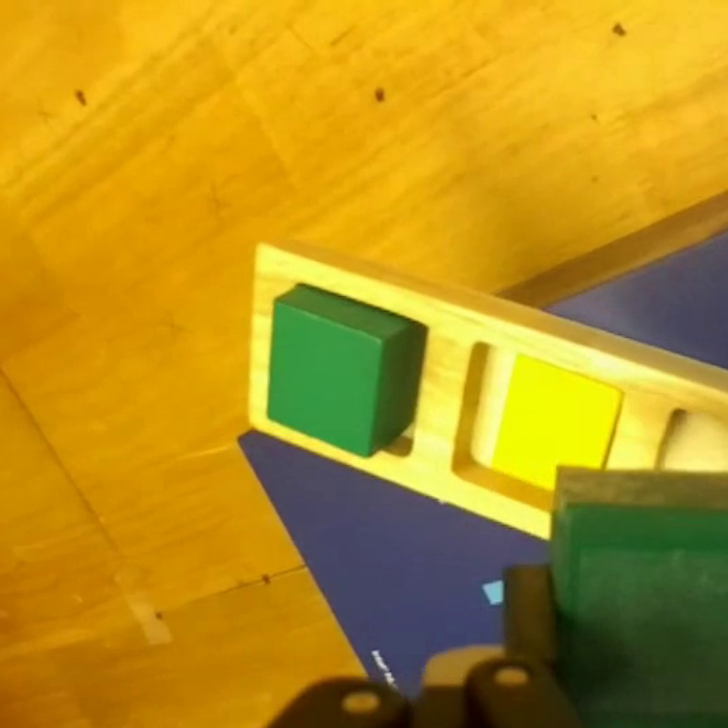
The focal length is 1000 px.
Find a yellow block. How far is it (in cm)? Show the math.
Location: (560, 406)
Edge pixels: (504, 412), (608, 444)
Apparent span = √((608 − 504)² + (444 − 412)²) = 109 px
Real span ≈ 2.7 cm
Distance from the camera = focal length × real span ÷ apparent span = 1000 × 2.7 ÷ 109 = 24.8 cm
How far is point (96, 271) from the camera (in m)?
0.456
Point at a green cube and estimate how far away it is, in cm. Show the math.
Location: (348, 349)
Edge pixels: (271, 350), (416, 396)
Apparent span = √((416 − 271)² + (396 − 350)²) = 152 px
Real span ≈ 3.8 cm
Distance from the camera = focal length × real span ÷ apparent span = 1000 × 3.8 ÷ 152 = 25.0 cm
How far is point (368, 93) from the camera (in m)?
0.367
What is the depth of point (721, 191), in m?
0.333
